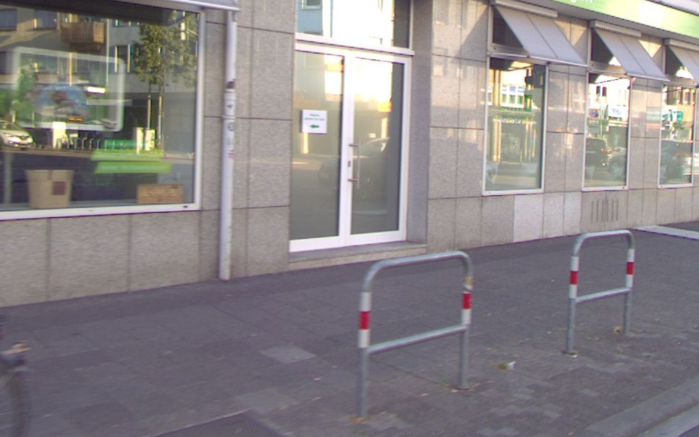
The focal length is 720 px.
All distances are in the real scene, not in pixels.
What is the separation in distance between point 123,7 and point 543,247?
6006 mm

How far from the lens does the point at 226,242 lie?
6971 millimetres

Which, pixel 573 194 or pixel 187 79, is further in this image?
pixel 573 194

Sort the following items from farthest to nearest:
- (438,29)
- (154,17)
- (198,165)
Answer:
1. (438,29)
2. (154,17)
3. (198,165)

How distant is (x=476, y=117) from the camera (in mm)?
9460

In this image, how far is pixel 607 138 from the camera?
40.6 feet

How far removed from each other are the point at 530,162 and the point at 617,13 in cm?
270

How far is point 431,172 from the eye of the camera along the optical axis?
9.01 metres

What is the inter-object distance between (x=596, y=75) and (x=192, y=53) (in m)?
8.36

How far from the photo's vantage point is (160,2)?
630cm

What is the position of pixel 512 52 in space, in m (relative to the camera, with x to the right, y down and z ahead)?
(2.23, -2.19, 9.85)

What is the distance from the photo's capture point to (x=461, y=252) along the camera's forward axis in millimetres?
8945

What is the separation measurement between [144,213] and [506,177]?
18.0 feet

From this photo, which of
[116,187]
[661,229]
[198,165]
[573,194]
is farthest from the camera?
[661,229]

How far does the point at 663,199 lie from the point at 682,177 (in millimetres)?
1124

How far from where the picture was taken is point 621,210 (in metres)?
12.2

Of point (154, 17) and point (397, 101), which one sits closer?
point (154, 17)

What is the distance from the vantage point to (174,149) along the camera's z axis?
280 inches

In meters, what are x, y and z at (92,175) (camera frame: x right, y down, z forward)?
(-2.63, -0.42, 7.26)

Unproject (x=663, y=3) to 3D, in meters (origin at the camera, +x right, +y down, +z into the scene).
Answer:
(5.09, -3.37, 11.70)

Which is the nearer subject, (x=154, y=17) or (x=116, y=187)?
(x=154, y=17)

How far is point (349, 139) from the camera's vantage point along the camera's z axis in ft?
27.7

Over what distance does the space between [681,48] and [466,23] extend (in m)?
5.74
